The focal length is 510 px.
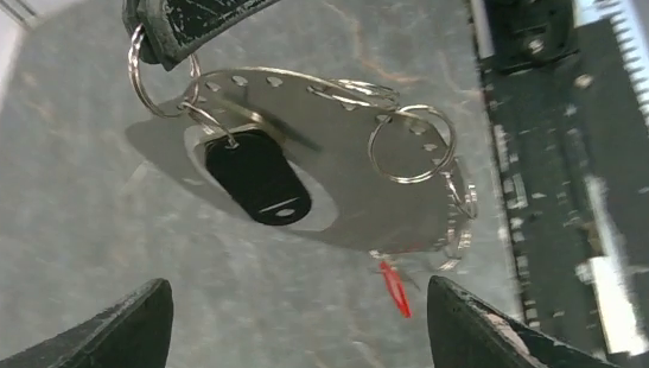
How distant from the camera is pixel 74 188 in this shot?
0.629 meters

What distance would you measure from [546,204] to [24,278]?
570 mm

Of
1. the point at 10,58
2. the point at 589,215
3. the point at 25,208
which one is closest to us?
the point at 589,215

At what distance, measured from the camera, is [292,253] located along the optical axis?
47.5 centimetres

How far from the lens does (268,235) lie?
0.493m

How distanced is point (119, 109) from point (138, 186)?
138 millimetres

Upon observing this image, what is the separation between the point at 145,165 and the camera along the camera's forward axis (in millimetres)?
602

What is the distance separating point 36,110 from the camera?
0.740 metres

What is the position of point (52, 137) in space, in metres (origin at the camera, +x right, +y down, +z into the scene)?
(-0.375, -0.064, 0.695)

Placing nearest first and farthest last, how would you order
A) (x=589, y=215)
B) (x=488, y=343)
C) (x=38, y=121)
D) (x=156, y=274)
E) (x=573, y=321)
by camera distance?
(x=488, y=343) < (x=573, y=321) < (x=589, y=215) < (x=156, y=274) < (x=38, y=121)

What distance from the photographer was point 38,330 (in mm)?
545

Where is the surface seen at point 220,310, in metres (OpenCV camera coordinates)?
(-0.099, 0.120, 0.473)

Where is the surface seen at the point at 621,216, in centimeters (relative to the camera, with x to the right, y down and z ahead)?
(22.0, 2.5, 38.8)

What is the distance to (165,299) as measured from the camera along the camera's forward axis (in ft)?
0.454

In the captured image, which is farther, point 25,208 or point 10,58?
point 10,58

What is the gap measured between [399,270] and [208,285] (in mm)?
188

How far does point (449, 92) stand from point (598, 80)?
12.4cm

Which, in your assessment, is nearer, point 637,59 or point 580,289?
point 580,289

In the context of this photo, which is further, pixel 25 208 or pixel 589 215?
pixel 25 208

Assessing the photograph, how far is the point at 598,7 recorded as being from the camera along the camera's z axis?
1.580 ft

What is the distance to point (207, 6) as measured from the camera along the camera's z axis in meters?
0.128

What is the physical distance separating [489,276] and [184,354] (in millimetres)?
281

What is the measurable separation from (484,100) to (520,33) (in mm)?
70
